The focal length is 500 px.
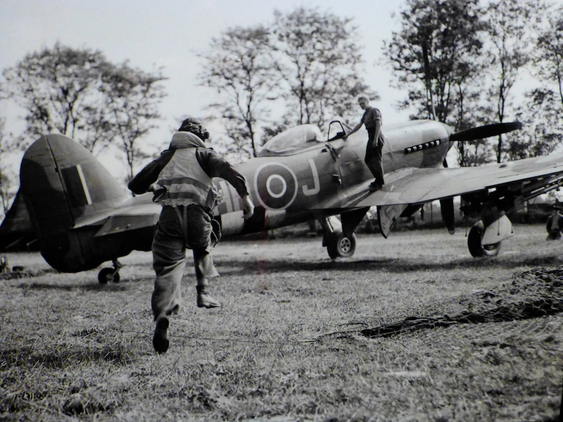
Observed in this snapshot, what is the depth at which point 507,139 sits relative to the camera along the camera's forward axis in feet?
85.2

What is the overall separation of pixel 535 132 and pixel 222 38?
17745 mm

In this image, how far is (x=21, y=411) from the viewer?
2574mm

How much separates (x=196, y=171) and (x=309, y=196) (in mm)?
6146

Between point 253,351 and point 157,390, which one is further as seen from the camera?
point 253,351

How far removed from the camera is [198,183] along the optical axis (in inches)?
160

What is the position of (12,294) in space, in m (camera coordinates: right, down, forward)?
(-4.32, 1.34, 8.08)

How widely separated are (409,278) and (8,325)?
5.09 meters

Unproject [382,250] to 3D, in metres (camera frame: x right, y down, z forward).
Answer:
(2.72, 1.07, 13.52)

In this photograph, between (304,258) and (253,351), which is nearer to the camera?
(253,351)

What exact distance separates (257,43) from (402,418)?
1155 inches

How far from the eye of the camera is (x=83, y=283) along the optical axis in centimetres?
954

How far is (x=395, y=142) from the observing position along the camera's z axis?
439 inches

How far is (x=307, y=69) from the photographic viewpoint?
29125 mm

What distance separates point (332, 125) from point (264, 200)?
299 centimetres

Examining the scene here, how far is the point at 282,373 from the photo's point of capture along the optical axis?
299cm

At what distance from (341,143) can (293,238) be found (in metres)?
16.2

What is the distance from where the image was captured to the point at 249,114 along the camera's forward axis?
29.6 meters

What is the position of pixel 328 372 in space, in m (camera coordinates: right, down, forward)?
(0.27, 0.95, 2.93)

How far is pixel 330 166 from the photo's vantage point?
10281mm

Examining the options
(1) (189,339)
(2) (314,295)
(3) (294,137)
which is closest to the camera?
(1) (189,339)

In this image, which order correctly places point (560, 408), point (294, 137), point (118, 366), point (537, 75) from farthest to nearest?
point (537, 75), point (294, 137), point (118, 366), point (560, 408)

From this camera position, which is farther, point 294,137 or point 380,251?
point 380,251
